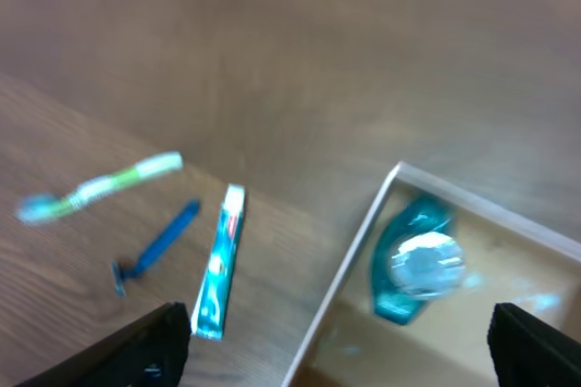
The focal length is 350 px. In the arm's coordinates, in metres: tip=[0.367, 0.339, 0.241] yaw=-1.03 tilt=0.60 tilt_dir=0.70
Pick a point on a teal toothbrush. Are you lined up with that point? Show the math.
Teal toothbrush: at (44, 208)
Where the gripper would land if lowered vertically: (362, 272)
Gap right in the picture ≈ -0.348 m
Gap up in the picture ≈ 0.065 m
Picture right, in the arm's axes = (cos(yaw), sin(yaw)) = (cos(-1.03), sin(-1.03)) = (0.515, -0.857)
Picture up, in the arm's axes = (-sin(yaw), cos(yaw)) = (0.857, 0.515)
Move = gap right * picture right + gap up * picture up = -0.348 * (0.515, -0.857) + 0.065 * (0.857, 0.515) = (-0.124, 0.332) m
New position = tip + move = (0.367, 0.339) + (-0.124, 0.332) = (0.243, 0.671) m
Length of the move = sqrt((-0.124)^2 + 0.332^2) = 0.354 m
Lined up (within 0.02 m)? 0.354 >= 0.02, so no
